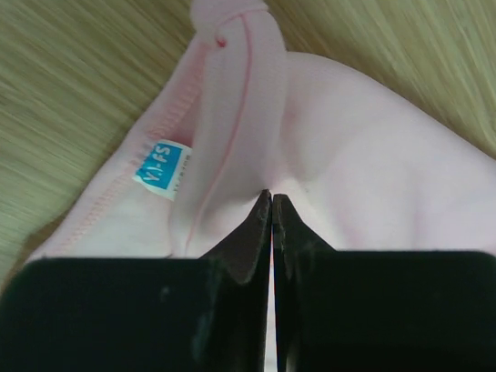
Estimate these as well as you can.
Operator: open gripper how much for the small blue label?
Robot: 12 millimeters
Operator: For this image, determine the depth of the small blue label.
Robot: 147 millimeters
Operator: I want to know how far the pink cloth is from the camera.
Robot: 133 millimeters
